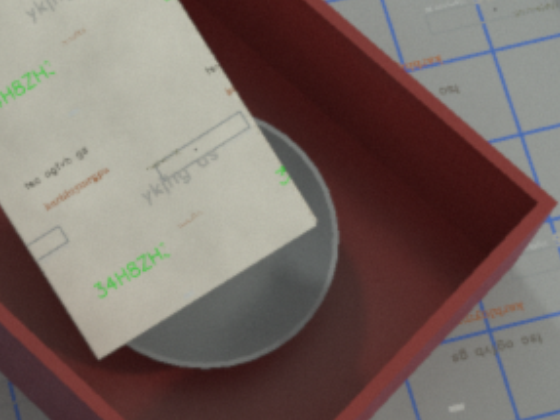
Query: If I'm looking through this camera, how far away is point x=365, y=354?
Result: About 4.2 feet.
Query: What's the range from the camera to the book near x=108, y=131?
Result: About 4.0 feet.
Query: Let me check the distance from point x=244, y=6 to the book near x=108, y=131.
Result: About 0.5 feet.
